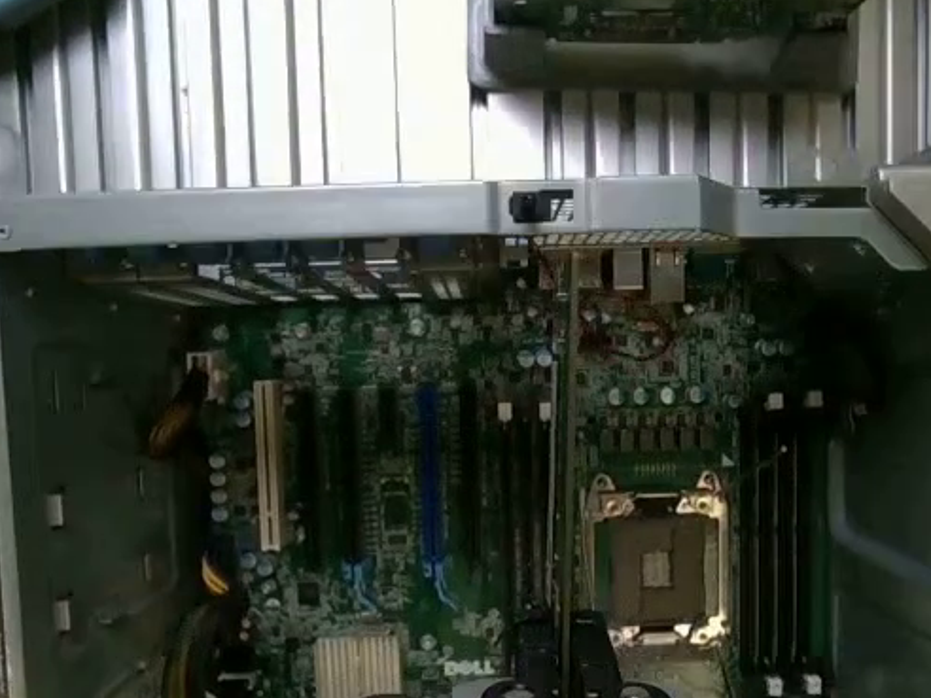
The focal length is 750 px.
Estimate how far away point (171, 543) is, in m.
0.354
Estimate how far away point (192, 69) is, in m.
0.387
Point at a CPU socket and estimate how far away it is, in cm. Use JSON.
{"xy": [655, 545], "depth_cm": 38.8}
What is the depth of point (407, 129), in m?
0.390
